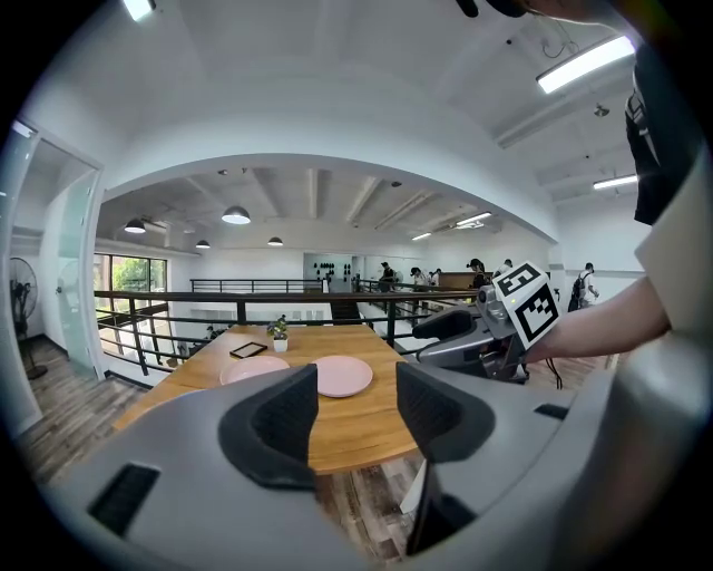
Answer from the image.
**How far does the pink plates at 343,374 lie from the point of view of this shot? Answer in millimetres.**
586

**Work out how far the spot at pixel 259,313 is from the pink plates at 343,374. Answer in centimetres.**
530.8

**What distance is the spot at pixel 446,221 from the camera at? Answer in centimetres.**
522.7

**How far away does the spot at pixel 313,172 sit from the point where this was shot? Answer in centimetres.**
342.1

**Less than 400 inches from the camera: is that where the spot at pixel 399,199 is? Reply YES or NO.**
YES.

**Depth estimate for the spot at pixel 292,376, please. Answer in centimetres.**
7.3

